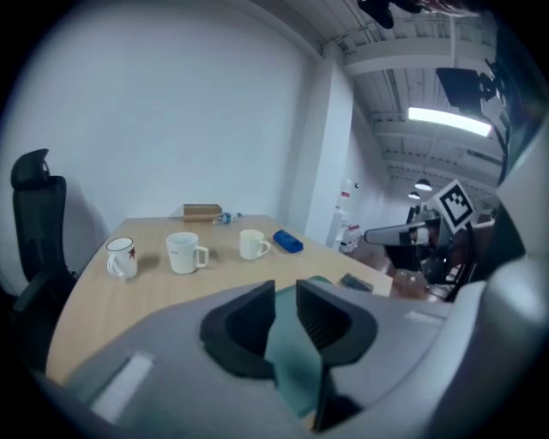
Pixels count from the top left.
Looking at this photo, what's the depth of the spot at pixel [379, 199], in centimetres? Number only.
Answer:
399.4
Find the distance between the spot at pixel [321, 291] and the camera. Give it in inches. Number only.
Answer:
3.1
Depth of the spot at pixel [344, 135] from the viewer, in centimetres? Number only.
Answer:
122.0
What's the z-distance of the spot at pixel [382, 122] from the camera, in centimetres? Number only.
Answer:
211.1
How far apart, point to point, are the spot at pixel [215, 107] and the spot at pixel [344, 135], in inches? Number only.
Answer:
52.0
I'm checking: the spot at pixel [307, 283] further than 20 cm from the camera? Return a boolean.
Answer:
False
